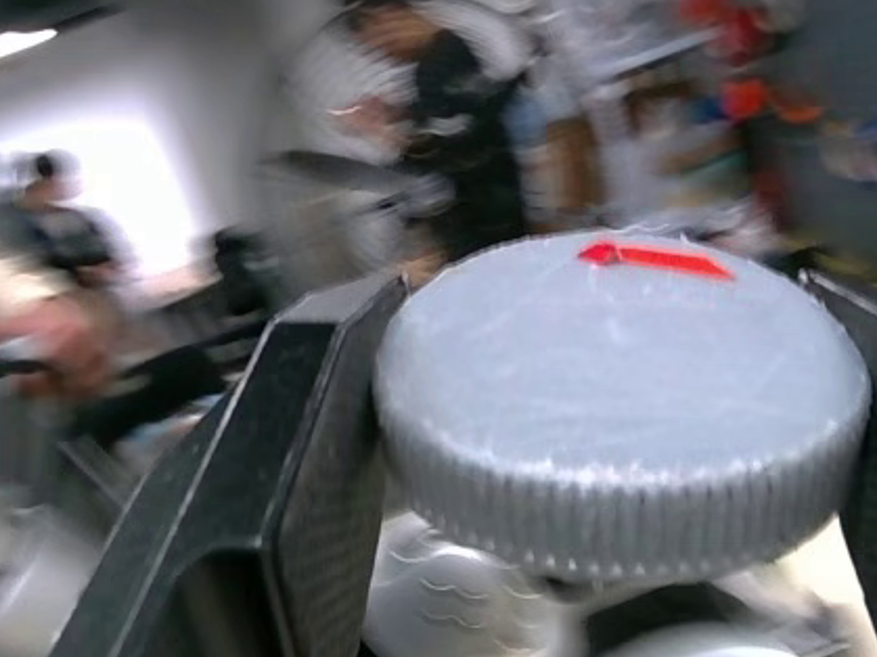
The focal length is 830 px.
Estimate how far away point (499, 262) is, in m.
0.103
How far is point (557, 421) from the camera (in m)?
0.073
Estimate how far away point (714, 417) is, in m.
0.074
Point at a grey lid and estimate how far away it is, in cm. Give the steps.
Location: (618, 402)
Opposite edges: (375, 380), (858, 444)
Apparent span = sqrt((858 - 375)^2 + (444 - 380)^2) = 487 px
Actual span ≈ 4.5 cm
Distance = focal length * actual span / apparent span = 830 * 4.5 / 487 = 7.7 cm
